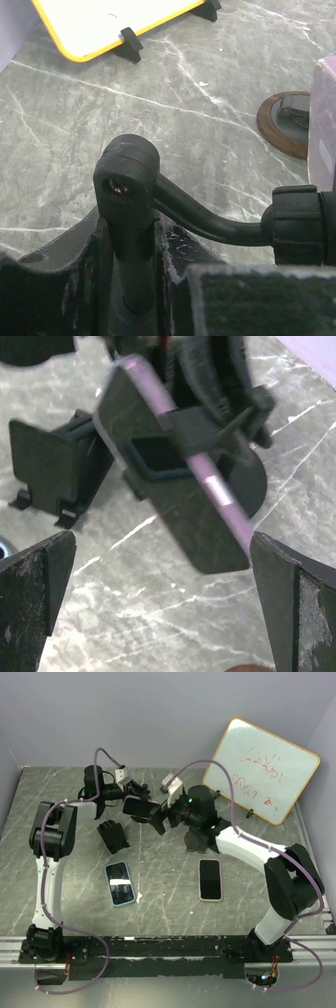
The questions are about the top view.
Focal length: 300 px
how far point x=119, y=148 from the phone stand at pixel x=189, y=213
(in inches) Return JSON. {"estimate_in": 1.3}
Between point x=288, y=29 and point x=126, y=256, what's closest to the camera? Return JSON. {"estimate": "point x=126, y=256"}
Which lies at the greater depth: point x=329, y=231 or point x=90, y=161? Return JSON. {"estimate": "point x=90, y=161"}
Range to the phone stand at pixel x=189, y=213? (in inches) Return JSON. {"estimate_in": 4.1}
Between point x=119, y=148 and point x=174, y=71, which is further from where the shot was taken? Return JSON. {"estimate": "point x=174, y=71"}
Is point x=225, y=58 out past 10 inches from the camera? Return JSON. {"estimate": true}
